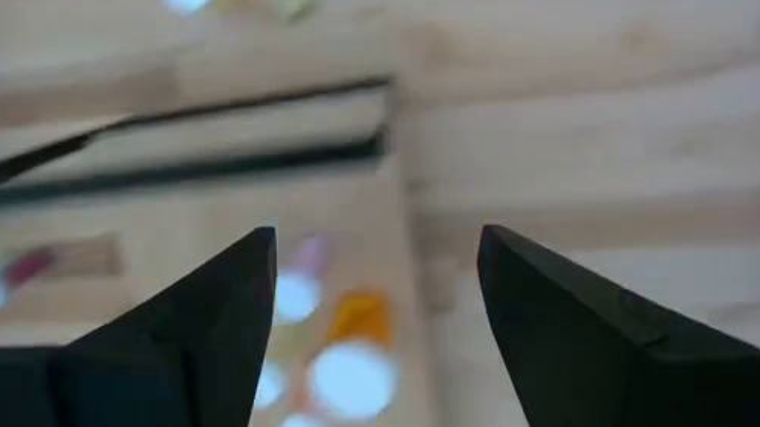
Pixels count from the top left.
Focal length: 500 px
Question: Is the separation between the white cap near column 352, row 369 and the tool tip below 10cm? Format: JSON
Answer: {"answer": false}

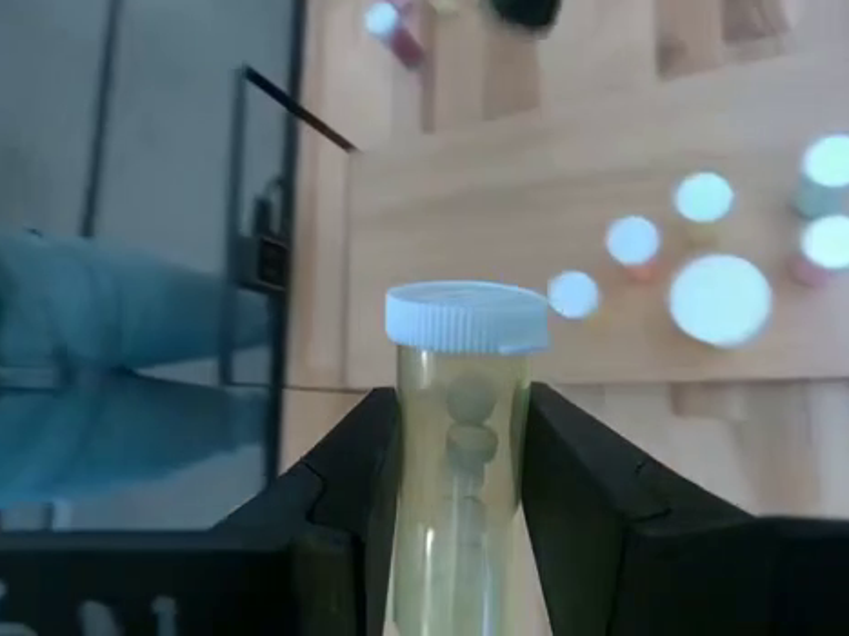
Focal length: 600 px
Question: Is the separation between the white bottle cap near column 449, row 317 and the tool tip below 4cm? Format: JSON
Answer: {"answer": true}

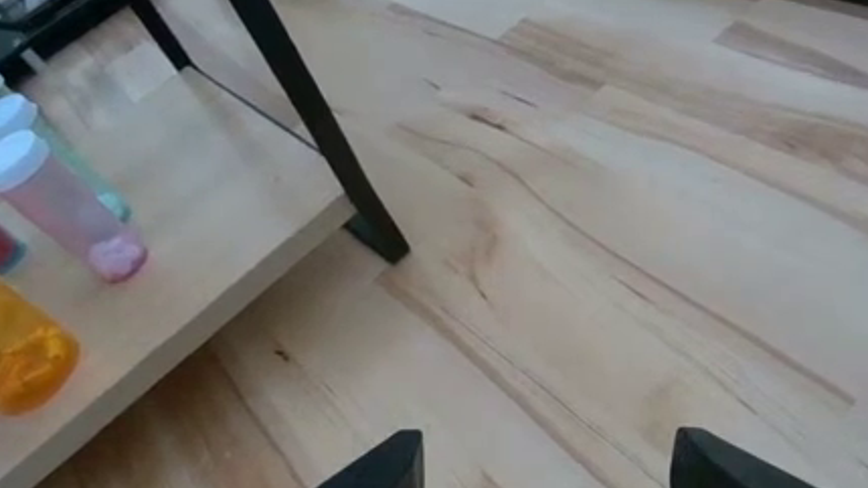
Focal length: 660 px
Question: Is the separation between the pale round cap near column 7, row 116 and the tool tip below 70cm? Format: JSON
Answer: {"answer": true}

